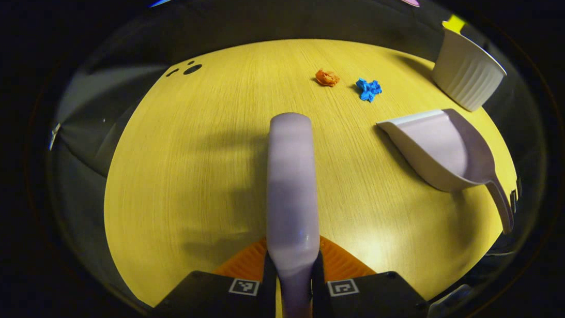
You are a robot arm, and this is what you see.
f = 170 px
- What's the camera depth reading for the orange scrap @ [327, 77]? Give it in inches. Reply in plain English.
- Around 9.2 inches.
- I'd like the distance from the camera to the blue scrap @ [369, 89]. Give it in inches. Reply in plain English.
- The camera is 8.8 inches from the blue scrap @ [369, 89].
- Which is nearer to the camera, would you say: the lilac broom @ [291, 184] or the yellow desktop @ [209, 148]? Reply in plain English.
- Going with the lilac broom.
- Which is the more faraway one, pixel [270, 288] or pixel [307, 243]? Reply in plain English.
- That's pixel [307, 243].
